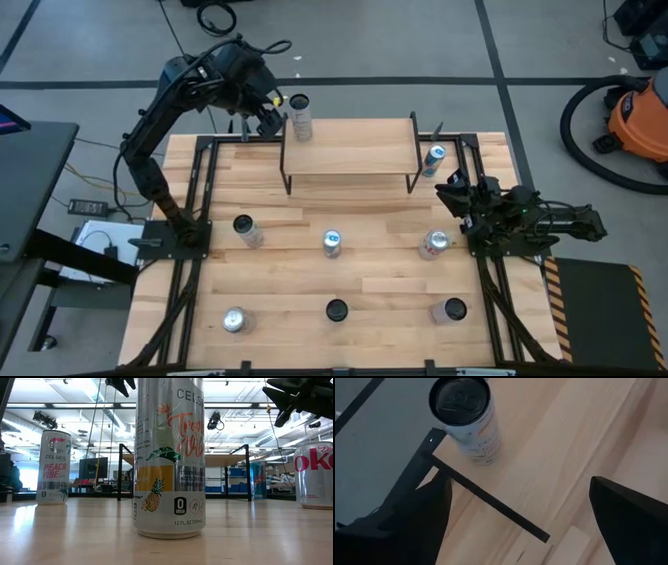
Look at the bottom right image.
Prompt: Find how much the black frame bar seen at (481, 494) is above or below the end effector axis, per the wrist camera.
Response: 4.8 in down

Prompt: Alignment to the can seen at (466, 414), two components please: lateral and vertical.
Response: 1.7 in to the left, 0.4 in up

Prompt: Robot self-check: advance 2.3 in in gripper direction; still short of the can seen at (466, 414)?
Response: Yep

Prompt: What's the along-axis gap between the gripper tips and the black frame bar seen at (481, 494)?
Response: 7.8 in

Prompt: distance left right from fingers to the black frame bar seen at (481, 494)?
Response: 1.7 in to the left

